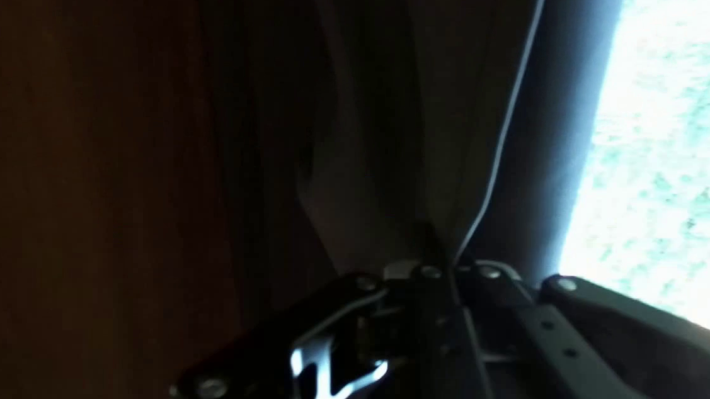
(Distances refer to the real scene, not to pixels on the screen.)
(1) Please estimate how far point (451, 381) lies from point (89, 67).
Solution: Estimated: 47 cm.
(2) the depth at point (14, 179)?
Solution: Estimated at 45 cm.
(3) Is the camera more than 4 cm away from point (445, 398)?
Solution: Yes.
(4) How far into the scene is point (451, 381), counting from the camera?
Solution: Roughly 8 cm.
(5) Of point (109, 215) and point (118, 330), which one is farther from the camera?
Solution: Point (118, 330), by depth.
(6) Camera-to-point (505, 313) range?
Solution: That's 11 cm.
